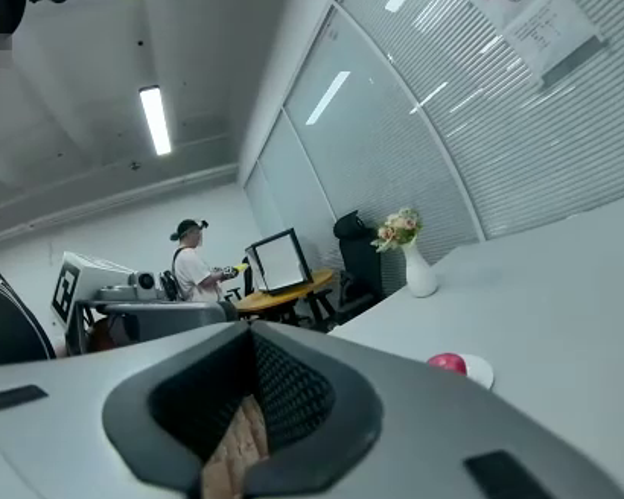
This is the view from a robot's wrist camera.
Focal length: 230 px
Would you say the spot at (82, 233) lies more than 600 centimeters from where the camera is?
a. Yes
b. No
b
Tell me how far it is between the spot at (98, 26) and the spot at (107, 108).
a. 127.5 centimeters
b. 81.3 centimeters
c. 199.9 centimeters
a
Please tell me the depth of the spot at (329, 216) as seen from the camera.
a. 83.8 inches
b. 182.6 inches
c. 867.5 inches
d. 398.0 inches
a
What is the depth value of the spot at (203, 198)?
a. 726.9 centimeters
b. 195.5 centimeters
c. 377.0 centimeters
c
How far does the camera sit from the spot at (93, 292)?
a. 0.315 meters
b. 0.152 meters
b
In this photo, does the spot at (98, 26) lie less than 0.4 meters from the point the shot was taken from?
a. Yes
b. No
b
